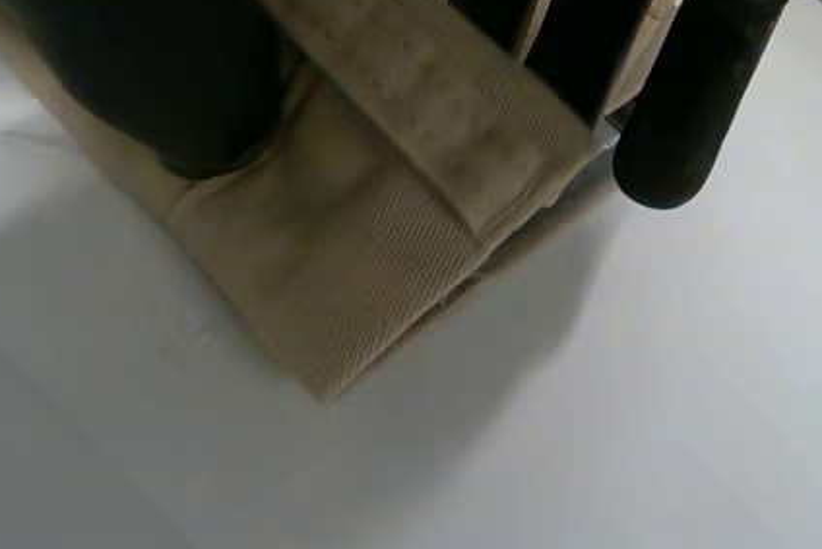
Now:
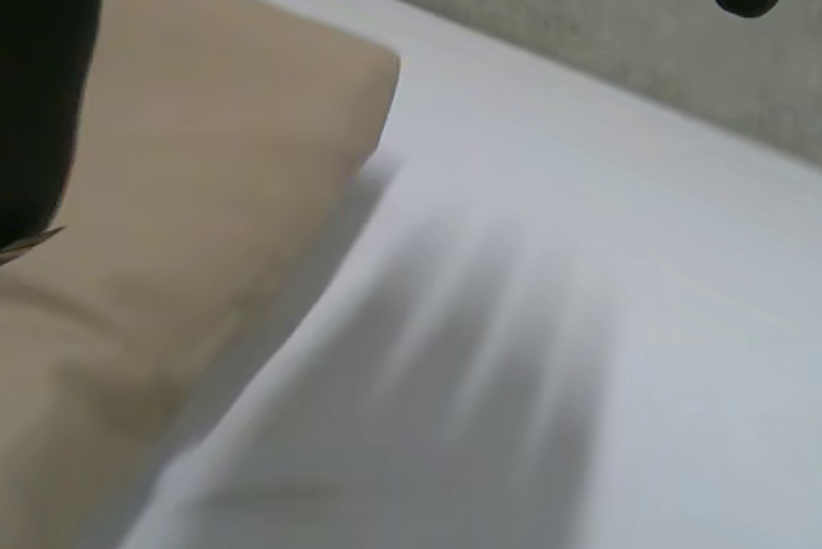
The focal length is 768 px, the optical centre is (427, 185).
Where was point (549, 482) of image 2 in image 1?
[565, 307]
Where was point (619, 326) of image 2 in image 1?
[710, 177]
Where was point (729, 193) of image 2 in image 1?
out of view
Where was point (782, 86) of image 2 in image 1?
out of view
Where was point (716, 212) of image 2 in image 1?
out of view
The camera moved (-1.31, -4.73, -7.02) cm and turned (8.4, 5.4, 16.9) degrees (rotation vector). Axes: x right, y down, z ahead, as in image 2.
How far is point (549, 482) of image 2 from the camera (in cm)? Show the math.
Match in image 1: (565, 307)
Lens distortion: small
Without the rotation = (565, 307) rotated by (-8.4, -5.4, -16.9) degrees = (542, 386)
Parallax in y = 386 - 482 = -96 px
Pixels from centre = 386 - 185 = 201 px
Depth = (focal length * move down - pixels from centre * move ahead) / parallax = (768 * (-4.73) - 201 * (-7.02)) / (-96) = (-3632.64 - (-1411.02)) / (-96) = -2221.62 / (-96) = 23.1 cm
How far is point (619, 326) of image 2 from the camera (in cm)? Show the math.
Match in image 1: (710, 177)
Lens distortion: small
Without the rotation = (710, 177) rotated by (-8.4, -5.4, -16.9) degrees = (634, 218)
Parallax in y = 218 - 326 = -108 px
Pixels from centre = 218 - 185 = 33 px
Depth = (focal length * move down - pixels from centre * move ahead) / parallax = (768 * (-4.73) - 33 * (-7.02)) / (-108) = (-3632.64 - (-231.66)) / (-108) = -3400.98 / (-108) = 31.5 cm
